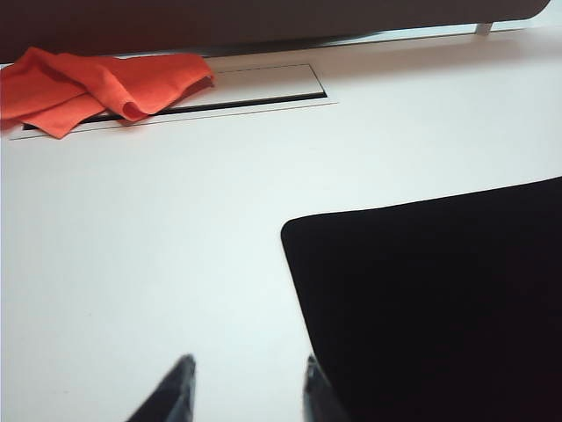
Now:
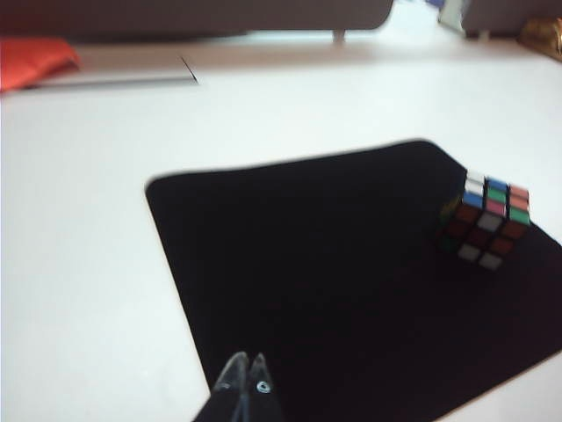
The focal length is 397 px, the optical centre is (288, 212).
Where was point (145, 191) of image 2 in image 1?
[281, 233]
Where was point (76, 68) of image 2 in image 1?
[212, 86]
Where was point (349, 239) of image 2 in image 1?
[504, 308]
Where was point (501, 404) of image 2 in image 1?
out of view
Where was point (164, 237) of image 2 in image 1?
[302, 292]
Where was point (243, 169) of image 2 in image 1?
[379, 208]
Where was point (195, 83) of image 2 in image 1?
[325, 97]
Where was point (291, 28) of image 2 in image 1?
[428, 23]
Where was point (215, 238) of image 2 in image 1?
[353, 297]
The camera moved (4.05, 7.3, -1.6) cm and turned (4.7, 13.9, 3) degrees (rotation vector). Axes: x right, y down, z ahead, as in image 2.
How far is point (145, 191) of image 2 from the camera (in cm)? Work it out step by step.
In image 1: (281, 233)
Lens distortion: small
With the camera's turn undone = (281, 233) rotated by (-4.7, -13.9, -3) degrees = (184, 270)
Disparity in y = 270 - 191 = 79 px
Pixels from centre = 270 - 212 = 58 px
Depth = (focal length * move down - pixels from centre * move ahead) / disparity = (397 * 7.3 - 58 * (-1.6)) / 79 = (2898.1 - (-92.8)) / 79 = 2990.9 / 79 = 37.9 cm
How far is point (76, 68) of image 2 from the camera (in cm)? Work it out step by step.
In image 1: (212, 86)
Lens distortion: small
With the camera's turn undone = (212, 86) rotated by (-4.7, -13.9, -3) degrees = (102, 119)
Disparity in y = 119 - 68 = 51 px
Pixels from centre = 119 - 212 = -93 px
Depth = (focal length * move down - pixels from centre * move ahead) / disparity = (397 * 7.3 - (-93) * (-1.6)) / 51 = (2898.1 - 148.8) / 51 = 2749.3 / 51 = 53.9 cm
